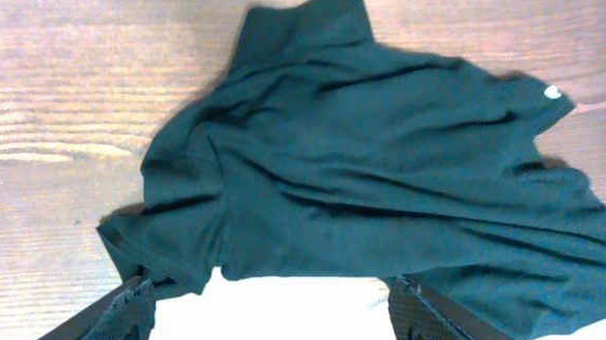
Operator: What is the projected distance from the fingertips to the fabric @ x=349, y=166 along the approach direction in inches? Number only.
Robot: 10.4
Operator: Exercise: find the lateral displacement from the fingertips to the fabric @ x=349, y=166. I need it in inches.
Robot: 3.2 to the right
